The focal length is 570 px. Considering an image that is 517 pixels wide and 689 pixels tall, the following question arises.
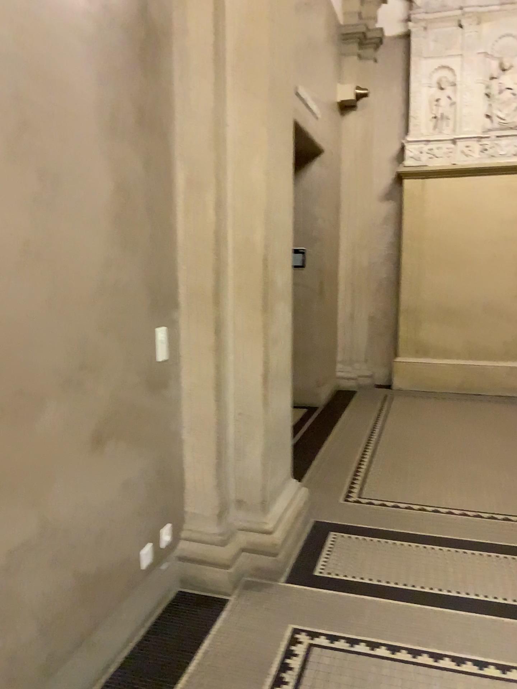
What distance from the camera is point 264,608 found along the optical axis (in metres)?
2.53

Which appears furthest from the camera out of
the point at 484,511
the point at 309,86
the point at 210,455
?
the point at 309,86

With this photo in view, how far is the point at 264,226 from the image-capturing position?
2746 millimetres

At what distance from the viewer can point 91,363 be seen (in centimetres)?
197

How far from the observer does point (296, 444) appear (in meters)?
4.73

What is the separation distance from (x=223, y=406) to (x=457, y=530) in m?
1.57

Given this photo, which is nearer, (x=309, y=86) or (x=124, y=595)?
(x=124, y=595)

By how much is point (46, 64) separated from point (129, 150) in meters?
0.50

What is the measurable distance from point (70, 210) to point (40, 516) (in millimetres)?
952

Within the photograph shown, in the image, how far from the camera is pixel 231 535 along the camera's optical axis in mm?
2766

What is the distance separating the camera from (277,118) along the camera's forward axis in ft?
9.20

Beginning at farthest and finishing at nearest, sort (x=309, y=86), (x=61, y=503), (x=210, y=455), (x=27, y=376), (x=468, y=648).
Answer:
(x=309, y=86)
(x=210, y=455)
(x=468, y=648)
(x=61, y=503)
(x=27, y=376)

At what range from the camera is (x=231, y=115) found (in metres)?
2.62

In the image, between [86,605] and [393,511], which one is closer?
[86,605]

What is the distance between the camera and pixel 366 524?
10.9ft

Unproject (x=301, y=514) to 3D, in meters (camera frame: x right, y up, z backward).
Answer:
(0.24, -0.97, -3.24)

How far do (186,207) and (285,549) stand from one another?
171 centimetres

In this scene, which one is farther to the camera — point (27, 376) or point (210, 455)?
point (210, 455)

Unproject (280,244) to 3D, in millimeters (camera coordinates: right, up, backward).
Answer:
(105, 500, -2943)

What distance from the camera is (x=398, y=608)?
249 cm

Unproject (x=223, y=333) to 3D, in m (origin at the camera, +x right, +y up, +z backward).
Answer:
(-0.17, 0.04, -2.72)

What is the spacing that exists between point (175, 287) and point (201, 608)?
1414 millimetres

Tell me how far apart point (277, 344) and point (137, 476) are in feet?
3.42
